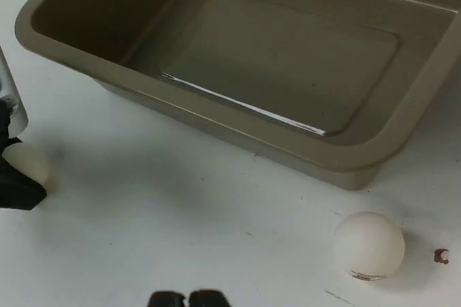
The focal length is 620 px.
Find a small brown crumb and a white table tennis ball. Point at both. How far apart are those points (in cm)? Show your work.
Small brown crumb: pixel (442, 252), depth ≈ 37.6 cm
White table tennis ball: pixel (369, 240), depth ≈ 35.4 cm
Offset across the image ≈ 5.2 cm
Depth offset = 37.6 - 35.4 = 2.2 cm
Distance = √(offset across the image² + depth offset²) = √(5.2² + 2.2²) = 5.6 cm
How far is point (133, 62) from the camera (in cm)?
54.2
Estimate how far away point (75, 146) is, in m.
0.51
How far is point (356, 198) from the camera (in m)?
0.41
